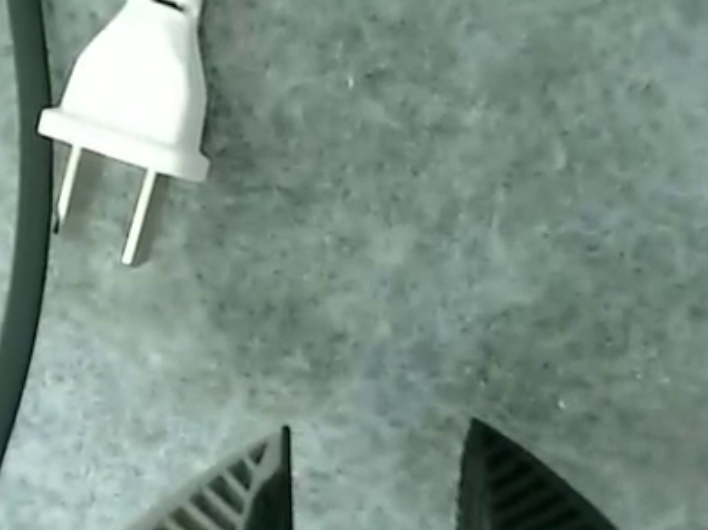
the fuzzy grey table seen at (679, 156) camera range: 12.4 centimeters
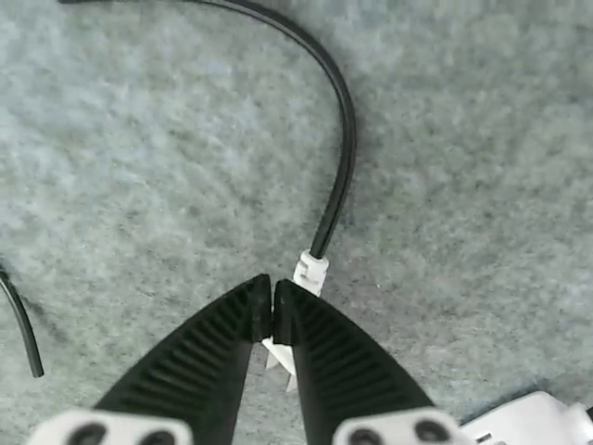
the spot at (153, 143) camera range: 12.3 centimeters
